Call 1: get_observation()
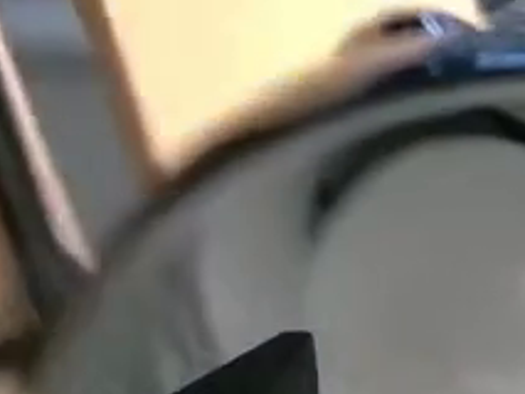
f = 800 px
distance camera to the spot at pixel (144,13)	0.627 metres
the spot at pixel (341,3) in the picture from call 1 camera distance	0.868 metres
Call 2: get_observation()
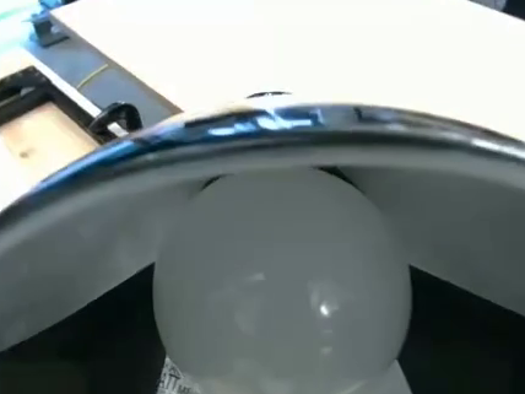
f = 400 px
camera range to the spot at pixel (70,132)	0.602 metres
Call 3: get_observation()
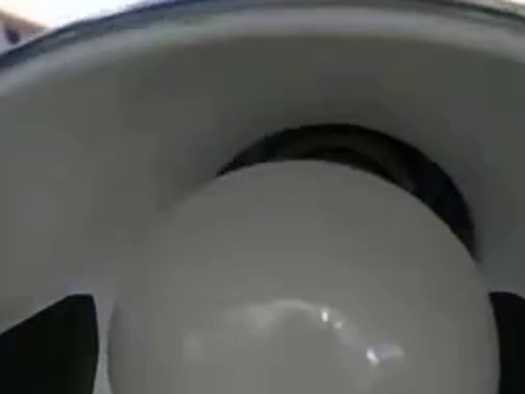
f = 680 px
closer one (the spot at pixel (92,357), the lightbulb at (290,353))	the lightbulb at (290,353)
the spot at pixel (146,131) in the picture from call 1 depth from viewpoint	0.590 metres
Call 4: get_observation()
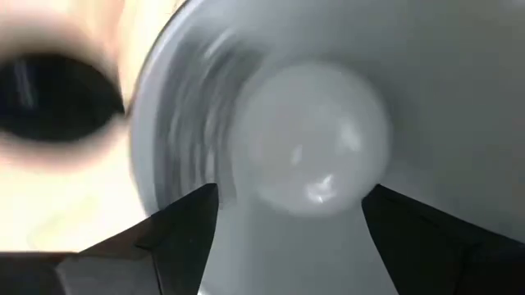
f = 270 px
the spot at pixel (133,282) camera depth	0.051 metres
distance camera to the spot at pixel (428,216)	0.073 metres
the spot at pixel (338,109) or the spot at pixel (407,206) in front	the spot at pixel (407,206)
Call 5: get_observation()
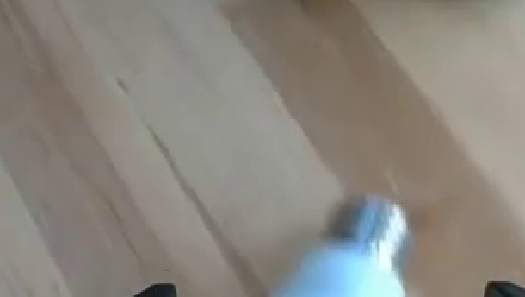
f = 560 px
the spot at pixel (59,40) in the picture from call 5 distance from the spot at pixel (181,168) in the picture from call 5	0.063 metres
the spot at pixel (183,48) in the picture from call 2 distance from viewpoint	0.800 metres
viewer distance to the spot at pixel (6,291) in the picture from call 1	0.451 metres
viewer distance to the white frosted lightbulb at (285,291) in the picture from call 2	0.078 metres
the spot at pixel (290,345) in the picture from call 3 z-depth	0.079 metres
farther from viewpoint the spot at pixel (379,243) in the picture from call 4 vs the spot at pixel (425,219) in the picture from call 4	the spot at pixel (379,243) in the picture from call 4
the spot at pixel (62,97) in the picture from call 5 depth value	0.186 metres
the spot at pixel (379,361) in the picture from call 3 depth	0.079 metres
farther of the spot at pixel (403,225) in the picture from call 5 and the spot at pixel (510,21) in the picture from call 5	the spot at pixel (510,21) in the picture from call 5
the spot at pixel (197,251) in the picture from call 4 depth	0.084 metres
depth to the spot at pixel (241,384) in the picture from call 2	0.079 metres
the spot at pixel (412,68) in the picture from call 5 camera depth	0.199 metres
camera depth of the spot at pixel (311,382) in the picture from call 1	0.104 metres
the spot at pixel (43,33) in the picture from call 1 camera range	0.544 metres
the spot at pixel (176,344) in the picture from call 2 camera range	0.081 metres
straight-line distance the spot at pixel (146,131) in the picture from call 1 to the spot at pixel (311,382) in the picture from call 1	0.498 metres
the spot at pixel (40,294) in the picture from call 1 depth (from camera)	0.462 metres
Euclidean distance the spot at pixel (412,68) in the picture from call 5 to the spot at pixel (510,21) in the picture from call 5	0.045 metres
